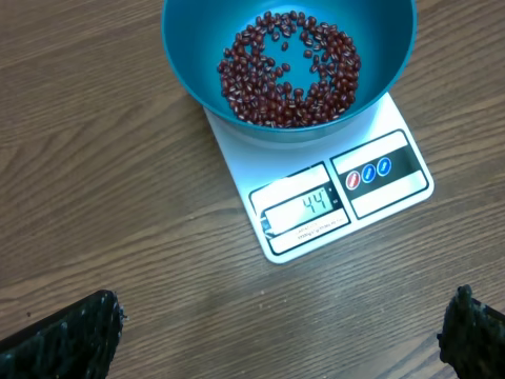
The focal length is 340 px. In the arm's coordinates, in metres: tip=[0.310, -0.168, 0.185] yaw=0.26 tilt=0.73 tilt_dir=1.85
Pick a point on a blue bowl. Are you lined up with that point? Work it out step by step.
Blue bowl: pixel (288, 58)
Going straight down, the gripper lands at: (288, 294)
Gap right in the image ≈ -0.002 m
Gap up in the image ≈ 0.189 m
Image right, in the arm's axes = (cos(yaw), sin(yaw)) = (cos(0.26), sin(0.26)) = (0.966, 0.257)
Image up, in the arm's axes = (-sin(yaw), cos(yaw)) = (-0.257, 0.966)
Move = gap right × image right + gap up × image up = -0.002 × (0.966, 0.257) + 0.189 × (-0.257, 0.966) = (-0.051, 0.182) m
Target = tip + move = (0.310, -0.168) + (-0.051, 0.182) = (0.259, 0.014) m
Distance to move = √((-0.051)² + 0.182²) = 0.189 m
Lined up (within 0.02 m)? 0.189 ≥ 0.02, so no
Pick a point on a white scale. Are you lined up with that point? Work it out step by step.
White scale: pixel (339, 190)
Going straight down, the gripper lands at: (288, 294)
Gap right in the image ≈ 0.041 m
Gap up in the image ≈ 0.082 m
Image right, in the arm's axes = (cos(yaw), sin(yaw)) = (cos(0.26), sin(0.26)) = (0.966, 0.257)
Image up, in the arm's axes = (-sin(yaw), cos(yaw)) = (-0.257, 0.966)
Move = gap right × image right + gap up × image up = 0.041 × (0.966, 0.257) + 0.082 × (-0.257, 0.966) = (0.019, 0.090) m
Target = tip + move = (0.310, -0.168) + (0.019, 0.090) = (0.329, -0.078) m
Distance to move = √(0.019² + 0.090²) = 0.092 m
Lined up (within 0.02 m)? 0.092 ≥ 0.02, so no
